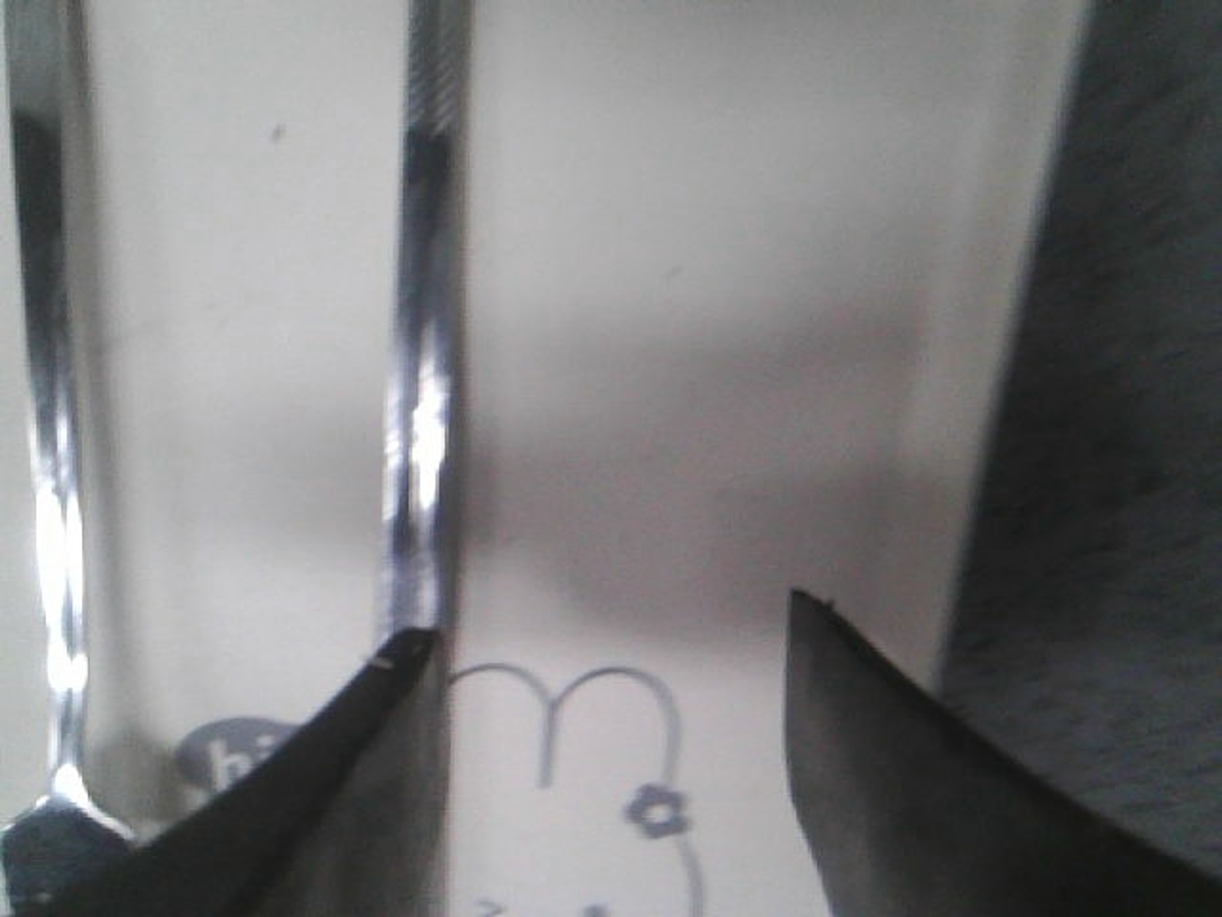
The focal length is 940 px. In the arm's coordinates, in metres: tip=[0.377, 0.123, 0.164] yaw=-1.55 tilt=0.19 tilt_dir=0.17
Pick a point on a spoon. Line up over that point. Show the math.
Spoon: at (62, 839)
Where the gripper would land: (633, 579)
Offset right in the image ≈ -0.094 m
Offset up in the image ≈ -0.037 m
Image right, in the arm's axes = (cos(yaw), sin(yaw)) = (cos(-1.55), sin(-1.55)) = (0.021, -1.000)
Image up, in the arm's axes = (-sin(yaw), cos(yaw)) = (1.000, 0.021)
Move = offset right × image right + offset up × image up = -0.094 × (0.021, -1.000) + (-0.037) × (1.000, 0.021) = (-0.039, 0.093) m
New position = tip + move = (0.377, 0.123) + (-0.039, 0.093) = (0.338, 0.216) m
Length of the move = √((-0.039)² + 0.093²) = 0.101 m
Lined up before the move (within 0.02 m)? 0.101 ≥ 0.02, so no
